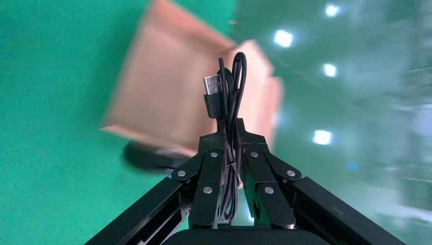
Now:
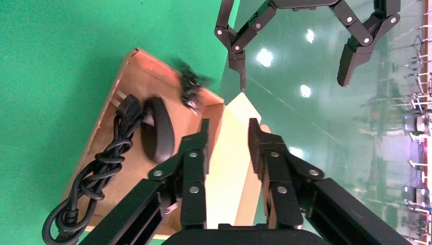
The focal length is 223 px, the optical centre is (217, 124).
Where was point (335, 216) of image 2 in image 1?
on the gripper
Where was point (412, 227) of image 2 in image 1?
out of view
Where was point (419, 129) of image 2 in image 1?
out of view
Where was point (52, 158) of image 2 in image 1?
[97, 85]
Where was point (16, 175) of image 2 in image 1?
[73, 95]
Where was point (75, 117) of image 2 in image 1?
[112, 54]
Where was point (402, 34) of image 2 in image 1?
out of view
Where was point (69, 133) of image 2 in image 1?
[108, 67]
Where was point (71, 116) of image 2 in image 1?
[108, 53]
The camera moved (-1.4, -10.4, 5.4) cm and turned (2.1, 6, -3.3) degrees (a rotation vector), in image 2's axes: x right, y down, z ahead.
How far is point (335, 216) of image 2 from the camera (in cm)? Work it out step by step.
In image 1: it moves with the camera, so can't triangulate
Estimated depth ≈ 8.6 cm
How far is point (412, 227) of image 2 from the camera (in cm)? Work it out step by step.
In image 1: out of view, so can't triangulate
Estimated depth ≈ 422.5 cm
